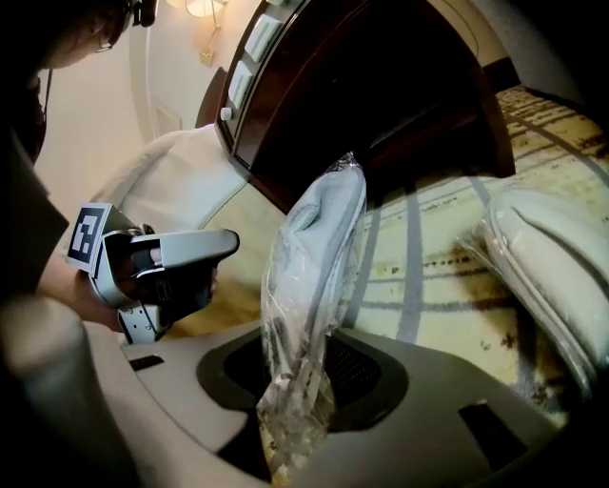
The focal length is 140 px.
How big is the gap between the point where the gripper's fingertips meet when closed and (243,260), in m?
0.301

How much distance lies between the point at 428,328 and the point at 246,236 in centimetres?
41.2

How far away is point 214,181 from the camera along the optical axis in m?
0.351

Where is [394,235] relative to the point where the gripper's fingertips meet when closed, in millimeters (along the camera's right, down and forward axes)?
(167, -74, 126)

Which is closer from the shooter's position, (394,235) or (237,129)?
(394,235)

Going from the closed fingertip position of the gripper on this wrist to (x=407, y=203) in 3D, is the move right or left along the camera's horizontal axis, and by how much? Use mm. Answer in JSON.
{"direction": "right", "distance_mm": 216}

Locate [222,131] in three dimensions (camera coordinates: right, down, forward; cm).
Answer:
(-24.1, -34.1, 31.8)

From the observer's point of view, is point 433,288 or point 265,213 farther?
point 265,213

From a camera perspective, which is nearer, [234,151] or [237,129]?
[237,129]

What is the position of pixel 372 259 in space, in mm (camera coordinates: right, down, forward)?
(120, 21, 240)

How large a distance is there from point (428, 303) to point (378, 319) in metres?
0.066

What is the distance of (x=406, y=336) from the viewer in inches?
4.87

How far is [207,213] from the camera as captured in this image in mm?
330

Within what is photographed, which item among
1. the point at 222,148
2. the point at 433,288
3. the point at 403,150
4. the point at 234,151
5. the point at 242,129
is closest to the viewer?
the point at 433,288

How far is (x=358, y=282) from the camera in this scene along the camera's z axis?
234mm

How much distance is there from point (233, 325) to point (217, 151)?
0.513 metres

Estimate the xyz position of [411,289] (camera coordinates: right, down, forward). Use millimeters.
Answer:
(135, 53, 155)

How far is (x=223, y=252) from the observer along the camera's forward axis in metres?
0.128

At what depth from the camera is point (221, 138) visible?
0.329 meters

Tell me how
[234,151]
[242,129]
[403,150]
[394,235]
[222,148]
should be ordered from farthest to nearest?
[222,148] → [234,151] → [242,129] → [394,235] → [403,150]

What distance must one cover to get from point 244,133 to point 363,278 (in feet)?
1.307

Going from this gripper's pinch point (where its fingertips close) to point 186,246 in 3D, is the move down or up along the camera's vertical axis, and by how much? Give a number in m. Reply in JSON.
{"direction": "up", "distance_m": 0.054}

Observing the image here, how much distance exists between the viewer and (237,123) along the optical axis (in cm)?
26.1

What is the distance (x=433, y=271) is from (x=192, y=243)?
265mm

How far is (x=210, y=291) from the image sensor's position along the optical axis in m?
0.148

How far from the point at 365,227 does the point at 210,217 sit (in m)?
0.388

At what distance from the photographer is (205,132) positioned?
1.150 ft
